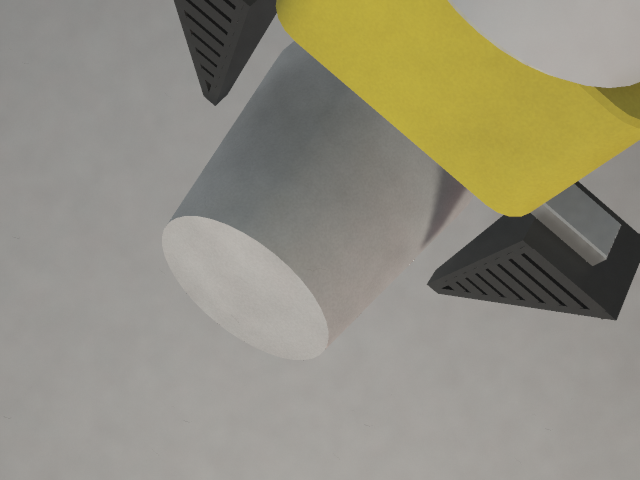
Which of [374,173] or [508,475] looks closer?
[374,173]

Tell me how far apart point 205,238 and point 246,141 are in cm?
3.3

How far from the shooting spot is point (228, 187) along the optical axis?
0.213 meters

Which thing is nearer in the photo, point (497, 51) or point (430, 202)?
point (497, 51)

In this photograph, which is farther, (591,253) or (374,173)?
(374,173)

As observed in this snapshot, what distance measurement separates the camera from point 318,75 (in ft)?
0.764

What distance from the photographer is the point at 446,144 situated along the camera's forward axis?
0.550ft

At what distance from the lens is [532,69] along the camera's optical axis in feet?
0.467

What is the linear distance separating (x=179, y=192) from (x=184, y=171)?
0.032 m

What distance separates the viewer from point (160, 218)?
1056mm

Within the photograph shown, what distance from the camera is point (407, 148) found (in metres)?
0.227

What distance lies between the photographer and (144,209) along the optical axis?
1057mm

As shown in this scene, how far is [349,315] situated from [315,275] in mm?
24

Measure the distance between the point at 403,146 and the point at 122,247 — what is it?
885mm

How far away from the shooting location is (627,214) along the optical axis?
1055 mm

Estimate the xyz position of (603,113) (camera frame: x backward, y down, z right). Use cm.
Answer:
(-14.1, -2.4, 5.5)

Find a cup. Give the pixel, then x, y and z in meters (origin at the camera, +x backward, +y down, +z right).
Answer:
[305, 212], at (-0.208, -0.008, -0.004)

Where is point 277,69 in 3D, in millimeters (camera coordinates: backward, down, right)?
(-249, -58, -15)
